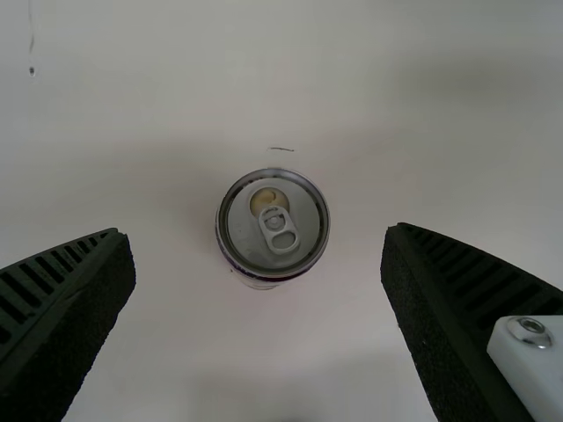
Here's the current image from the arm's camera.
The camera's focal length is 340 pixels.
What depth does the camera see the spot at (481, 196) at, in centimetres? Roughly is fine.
Around 35 centimetres.
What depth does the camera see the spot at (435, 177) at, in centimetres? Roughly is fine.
Around 35 centimetres.
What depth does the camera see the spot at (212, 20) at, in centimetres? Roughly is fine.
Around 37 centimetres.
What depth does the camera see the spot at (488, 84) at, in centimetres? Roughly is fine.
Around 38 centimetres.
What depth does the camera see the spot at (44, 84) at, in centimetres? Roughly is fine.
Around 33 centimetres.
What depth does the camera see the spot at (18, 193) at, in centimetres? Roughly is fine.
Around 30 centimetres.
